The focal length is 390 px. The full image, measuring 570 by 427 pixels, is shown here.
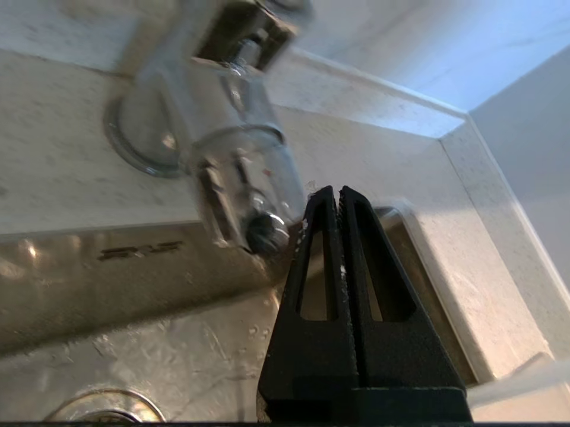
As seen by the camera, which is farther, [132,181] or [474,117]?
[474,117]

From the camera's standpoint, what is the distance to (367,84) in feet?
1.12

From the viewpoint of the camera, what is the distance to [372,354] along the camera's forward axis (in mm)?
75

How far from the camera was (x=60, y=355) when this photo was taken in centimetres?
33.3

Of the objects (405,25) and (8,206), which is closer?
(8,206)

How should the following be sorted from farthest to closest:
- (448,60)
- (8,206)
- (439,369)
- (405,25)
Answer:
(448,60) > (405,25) > (8,206) > (439,369)

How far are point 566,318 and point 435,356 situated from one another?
452 mm

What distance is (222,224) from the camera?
15.2 cm

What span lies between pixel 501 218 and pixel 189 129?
0.43 meters

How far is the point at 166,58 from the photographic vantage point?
166 millimetres

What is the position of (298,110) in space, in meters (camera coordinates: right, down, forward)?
(0.012, -0.089, 0.332)

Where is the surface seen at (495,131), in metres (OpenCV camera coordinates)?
(0.265, -0.103, 0.469)

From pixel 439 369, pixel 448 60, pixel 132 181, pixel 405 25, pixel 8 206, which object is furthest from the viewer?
pixel 448 60

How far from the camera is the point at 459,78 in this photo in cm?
39.8

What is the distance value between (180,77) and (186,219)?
0.08 m

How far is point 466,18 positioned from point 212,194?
28.1cm

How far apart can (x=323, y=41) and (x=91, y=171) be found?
181mm

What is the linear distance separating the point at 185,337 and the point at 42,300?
187 millimetres

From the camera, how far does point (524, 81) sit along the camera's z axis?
444 millimetres

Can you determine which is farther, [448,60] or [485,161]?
[485,161]

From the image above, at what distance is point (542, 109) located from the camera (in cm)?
43.2

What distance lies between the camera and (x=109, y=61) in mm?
216

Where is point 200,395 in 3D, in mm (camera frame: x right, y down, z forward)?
(-84, 182, 387)
